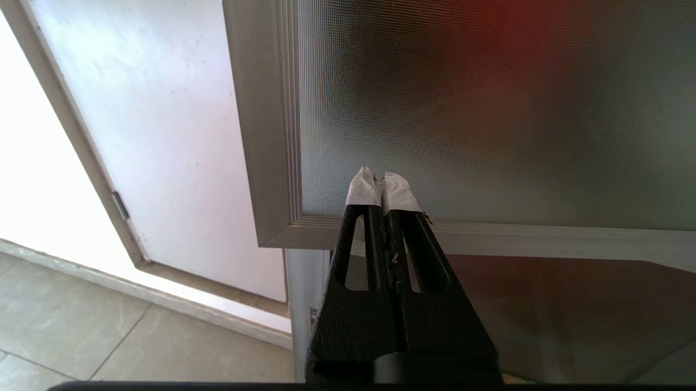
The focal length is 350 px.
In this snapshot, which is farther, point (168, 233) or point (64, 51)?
point (168, 233)

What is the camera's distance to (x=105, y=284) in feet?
4.177

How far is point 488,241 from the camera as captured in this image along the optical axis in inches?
10.36

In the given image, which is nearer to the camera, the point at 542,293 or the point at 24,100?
the point at 542,293

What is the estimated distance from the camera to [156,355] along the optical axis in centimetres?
112.0

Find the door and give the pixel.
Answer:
(489,109)

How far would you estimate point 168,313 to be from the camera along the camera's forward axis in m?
1.233

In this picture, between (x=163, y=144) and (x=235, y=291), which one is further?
(x=235, y=291)

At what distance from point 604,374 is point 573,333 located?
0.097 metres

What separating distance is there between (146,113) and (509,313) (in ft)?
2.575

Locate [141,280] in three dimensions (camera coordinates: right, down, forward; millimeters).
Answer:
(-713, 295, 1193)

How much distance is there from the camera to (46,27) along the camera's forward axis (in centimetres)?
68.8

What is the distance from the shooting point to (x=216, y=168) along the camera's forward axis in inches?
31.25

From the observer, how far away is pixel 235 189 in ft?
2.681

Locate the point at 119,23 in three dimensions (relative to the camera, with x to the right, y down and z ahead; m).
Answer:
(-0.420, -0.311, 0.634)

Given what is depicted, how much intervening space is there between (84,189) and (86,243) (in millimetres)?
304

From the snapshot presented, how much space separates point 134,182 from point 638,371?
1.085 meters

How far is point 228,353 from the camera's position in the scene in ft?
3.750
